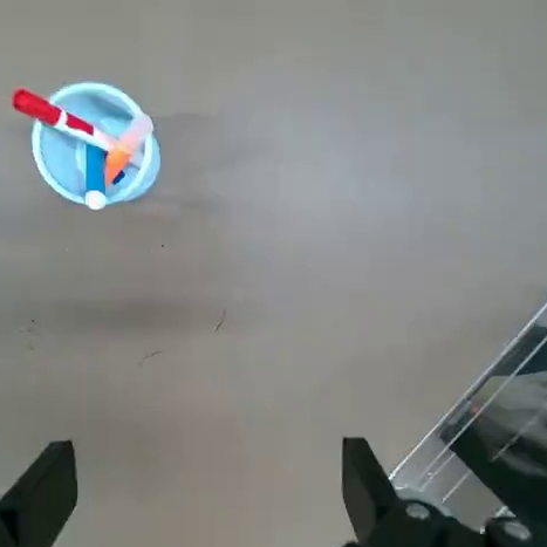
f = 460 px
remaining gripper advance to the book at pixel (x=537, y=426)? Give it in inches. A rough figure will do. 10in
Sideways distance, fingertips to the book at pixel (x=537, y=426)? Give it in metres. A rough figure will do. 0.29m to the right
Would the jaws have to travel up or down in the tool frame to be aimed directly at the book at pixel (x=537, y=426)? down
